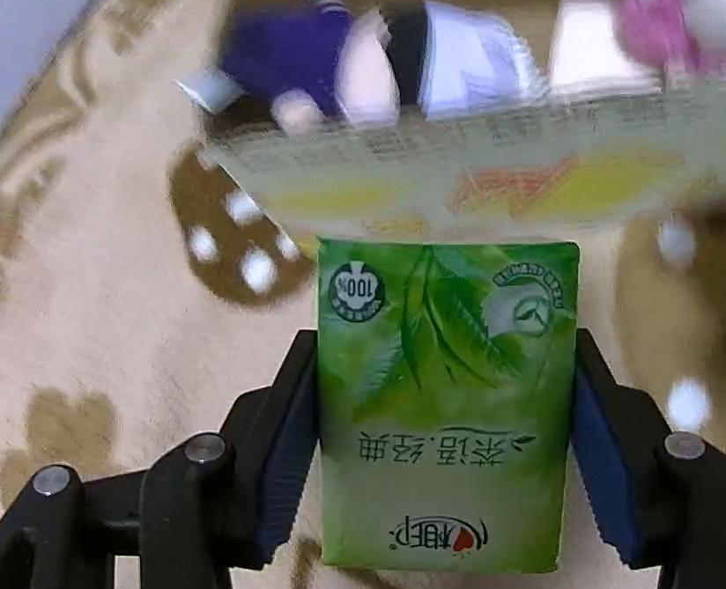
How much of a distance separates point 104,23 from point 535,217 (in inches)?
16.34

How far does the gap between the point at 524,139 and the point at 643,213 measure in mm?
95

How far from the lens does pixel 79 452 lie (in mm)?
247

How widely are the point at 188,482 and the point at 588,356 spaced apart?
7.6 centimetres

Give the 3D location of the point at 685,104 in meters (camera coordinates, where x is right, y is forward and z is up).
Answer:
(0.102, 0.143, 0.058)

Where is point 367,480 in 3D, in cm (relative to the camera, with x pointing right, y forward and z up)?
(0.0, 10.6, -3.8)

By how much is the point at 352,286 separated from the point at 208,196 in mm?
197

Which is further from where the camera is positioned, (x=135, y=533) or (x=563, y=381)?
(x=563, y=381)

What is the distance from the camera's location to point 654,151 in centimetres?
17.2

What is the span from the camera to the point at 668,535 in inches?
2.49

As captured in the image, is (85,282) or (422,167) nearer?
(422,167)

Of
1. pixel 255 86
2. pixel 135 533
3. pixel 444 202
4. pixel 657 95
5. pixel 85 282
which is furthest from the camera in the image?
pixel 85 282

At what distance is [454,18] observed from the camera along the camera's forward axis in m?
0.157

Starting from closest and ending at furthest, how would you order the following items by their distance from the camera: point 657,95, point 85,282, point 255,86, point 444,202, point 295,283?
point 657,95 → point 255,86 → point 444,202 → point 295,283 → point 85,282

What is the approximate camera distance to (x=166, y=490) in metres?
0.072

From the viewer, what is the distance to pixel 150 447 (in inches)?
9.46

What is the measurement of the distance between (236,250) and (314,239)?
0.047m

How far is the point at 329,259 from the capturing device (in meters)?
0.107

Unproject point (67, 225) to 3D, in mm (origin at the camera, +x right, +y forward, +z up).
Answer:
(-185, 301, 34)

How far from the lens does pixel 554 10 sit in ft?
0.872

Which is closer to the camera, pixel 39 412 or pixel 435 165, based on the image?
pixel 435 165

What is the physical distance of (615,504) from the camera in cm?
7.4
